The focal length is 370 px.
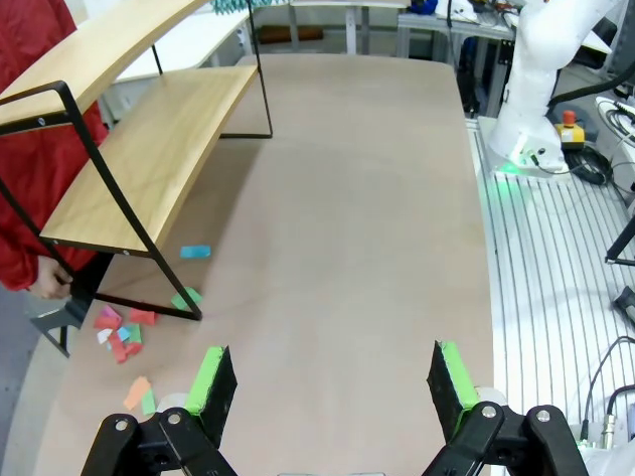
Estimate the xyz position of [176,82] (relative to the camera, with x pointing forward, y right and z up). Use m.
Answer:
(0.581, -0.252, 0.280)

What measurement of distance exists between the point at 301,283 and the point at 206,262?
5.98 inches

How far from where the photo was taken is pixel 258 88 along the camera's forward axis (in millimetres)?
848

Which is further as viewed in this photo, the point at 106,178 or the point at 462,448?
the point at 106,178

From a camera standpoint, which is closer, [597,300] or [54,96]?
[54,96]

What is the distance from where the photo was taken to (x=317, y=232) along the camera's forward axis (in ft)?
1.827

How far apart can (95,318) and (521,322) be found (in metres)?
0.727

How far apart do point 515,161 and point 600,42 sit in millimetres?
1652

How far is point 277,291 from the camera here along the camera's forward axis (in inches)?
19.65

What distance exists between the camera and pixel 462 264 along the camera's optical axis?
0.506 metres

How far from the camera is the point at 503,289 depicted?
62.9cm

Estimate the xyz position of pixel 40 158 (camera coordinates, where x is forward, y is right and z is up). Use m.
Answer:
(0.492, -0.478, 0.140)

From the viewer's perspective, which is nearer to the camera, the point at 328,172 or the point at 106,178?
the point at 106,178

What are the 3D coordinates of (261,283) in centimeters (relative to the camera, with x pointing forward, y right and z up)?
(51.0, -8.0, -6.4)

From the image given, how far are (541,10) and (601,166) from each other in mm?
535

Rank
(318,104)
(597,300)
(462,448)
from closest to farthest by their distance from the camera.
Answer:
(462,448) < (597,300) < (318,104)

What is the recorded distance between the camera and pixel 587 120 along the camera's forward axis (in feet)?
3.888

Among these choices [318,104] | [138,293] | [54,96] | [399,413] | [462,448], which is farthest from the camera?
[318,104]

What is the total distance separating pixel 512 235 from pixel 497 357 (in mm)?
283

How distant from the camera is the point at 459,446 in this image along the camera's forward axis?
0.077 m

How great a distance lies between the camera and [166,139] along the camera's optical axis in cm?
46.9

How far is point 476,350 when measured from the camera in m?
0.424

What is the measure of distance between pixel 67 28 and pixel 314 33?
2.658m
